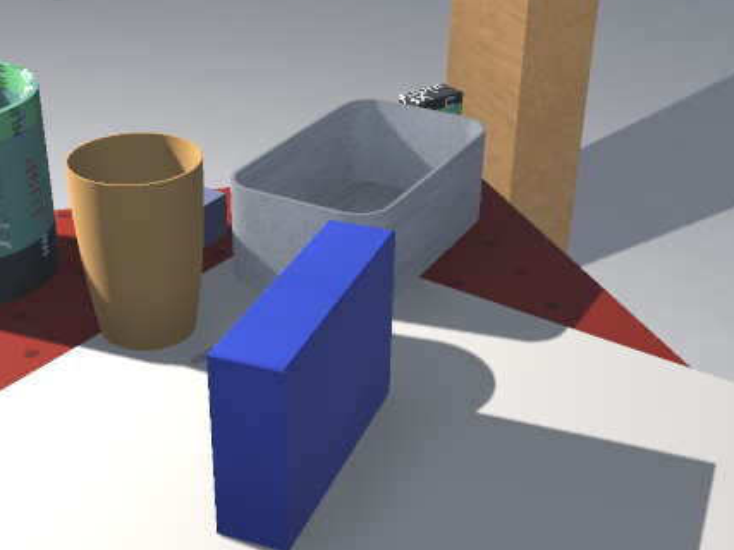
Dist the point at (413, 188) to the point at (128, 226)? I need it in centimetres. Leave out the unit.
15
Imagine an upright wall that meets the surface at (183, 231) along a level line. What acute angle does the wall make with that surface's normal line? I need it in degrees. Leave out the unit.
87
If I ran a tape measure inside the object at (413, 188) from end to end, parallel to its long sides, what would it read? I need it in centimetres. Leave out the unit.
14
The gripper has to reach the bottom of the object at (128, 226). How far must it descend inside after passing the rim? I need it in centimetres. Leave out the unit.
8
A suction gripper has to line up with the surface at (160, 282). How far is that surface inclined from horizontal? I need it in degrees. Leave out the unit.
84
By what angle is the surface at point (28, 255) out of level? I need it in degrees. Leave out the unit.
89
